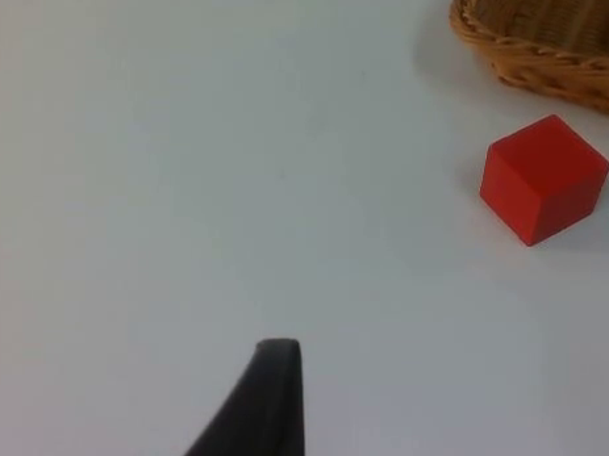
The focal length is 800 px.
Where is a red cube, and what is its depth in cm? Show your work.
Position in the image: (543, 172)
Edge pixels: (500, 217), (582, 139)
Apparent size = √((582 − 500)² + (217 − 139)²) = 113 px
True size ≈ 6.5 cm
Distance = focal length × true size ÷ apparent size = 800 × 6.5 ÷ 113 = 46.0 cm
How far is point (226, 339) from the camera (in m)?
0.44
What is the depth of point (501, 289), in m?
0.46
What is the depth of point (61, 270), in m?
0.48
